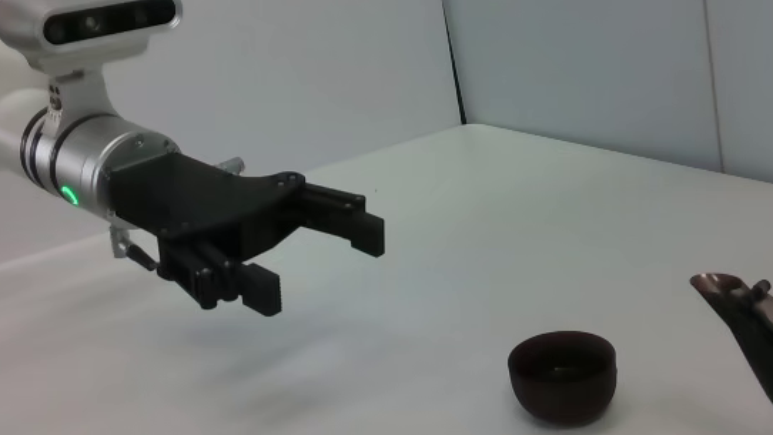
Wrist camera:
1. Who's farther from the camera here, the spout at [755, 311] or the teacup at [562, 378]?
the teacup
2. Do you know how wide the teacup at [562, 378] is?
approx. 4.8cm
